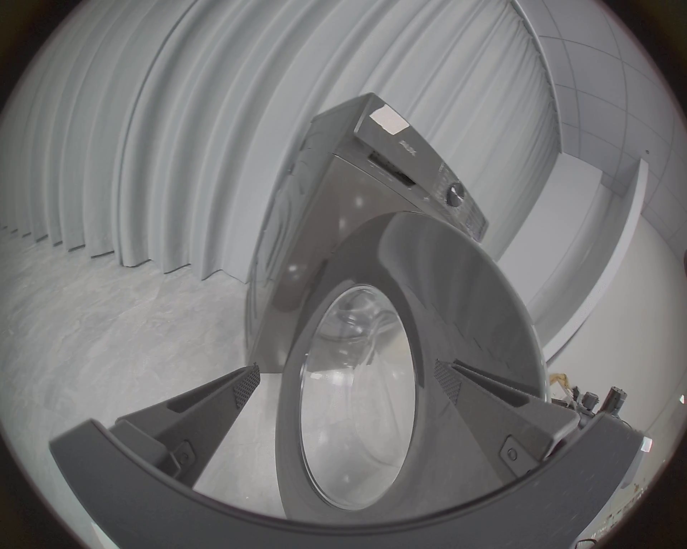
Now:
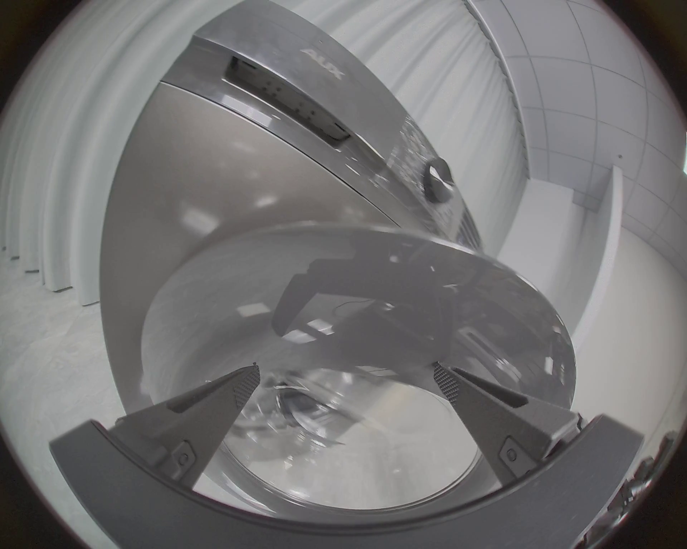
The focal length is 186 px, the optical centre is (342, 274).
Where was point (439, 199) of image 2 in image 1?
[454, 205]
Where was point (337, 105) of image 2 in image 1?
[411, 170]
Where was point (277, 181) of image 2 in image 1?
[384, 205]
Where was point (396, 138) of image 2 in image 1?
[435, 177]
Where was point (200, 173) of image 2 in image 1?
[356, 202]
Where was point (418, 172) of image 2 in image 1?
[444, 192]
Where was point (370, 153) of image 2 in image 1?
[422, 189]
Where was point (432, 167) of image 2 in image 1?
[452, 187]
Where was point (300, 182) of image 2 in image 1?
[393, 204]
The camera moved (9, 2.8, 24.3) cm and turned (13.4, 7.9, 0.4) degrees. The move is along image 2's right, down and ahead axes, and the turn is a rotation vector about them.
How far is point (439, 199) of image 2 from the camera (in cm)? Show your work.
Match in image 1: (454, 205)
Lens distortion: too large to triangulate
Depth ≈ 21.6 cm
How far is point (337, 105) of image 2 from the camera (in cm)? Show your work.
Match in image 1: (411, 170)
Lens distortion: too large to triangulate
Depth ≈ 12.8 cm
